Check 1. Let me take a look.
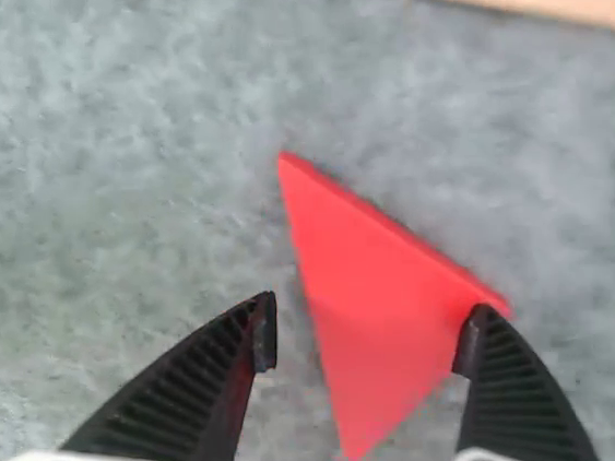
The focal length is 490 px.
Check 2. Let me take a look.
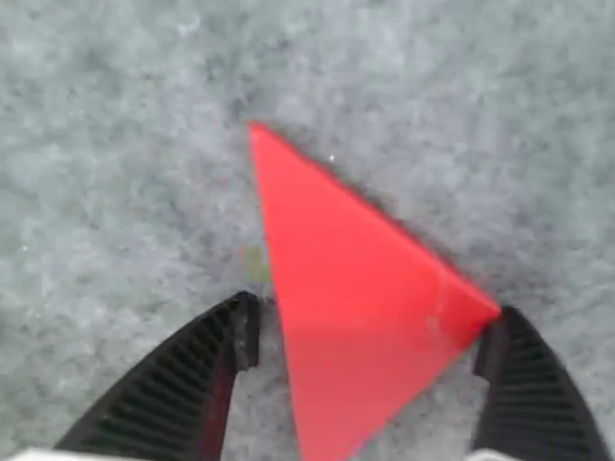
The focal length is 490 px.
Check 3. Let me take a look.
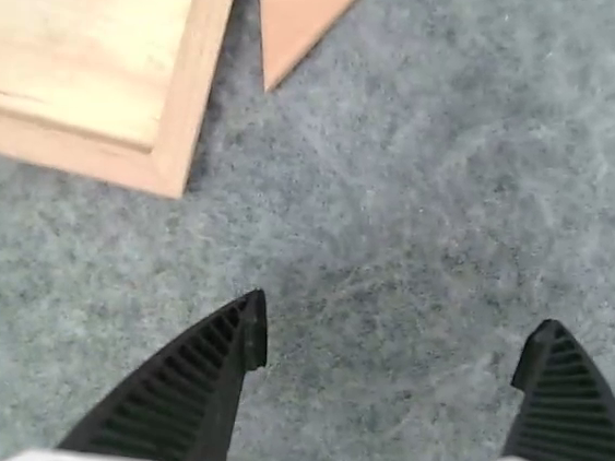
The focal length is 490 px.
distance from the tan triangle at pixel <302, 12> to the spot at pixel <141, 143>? About 6.0 centimetres.
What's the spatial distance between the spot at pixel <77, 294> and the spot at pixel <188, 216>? About 3.8 centimetres.
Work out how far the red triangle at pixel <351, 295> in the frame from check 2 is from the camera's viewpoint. About 9.6 centimetres.
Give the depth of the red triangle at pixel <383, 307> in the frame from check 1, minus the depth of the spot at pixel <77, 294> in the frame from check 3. -2.1 centimetres.
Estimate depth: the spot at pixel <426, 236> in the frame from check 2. About 10.0 centimetres.
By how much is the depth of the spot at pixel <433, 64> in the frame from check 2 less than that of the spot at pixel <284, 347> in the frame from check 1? 5.9 centimetres.
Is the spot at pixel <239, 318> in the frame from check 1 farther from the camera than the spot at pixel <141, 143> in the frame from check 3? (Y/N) N.
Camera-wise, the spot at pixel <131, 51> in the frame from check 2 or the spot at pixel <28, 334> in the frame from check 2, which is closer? The spot at pixel <131, 51> in the frame from check 2.
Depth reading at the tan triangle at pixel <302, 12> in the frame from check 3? About 14.4 centimetres.
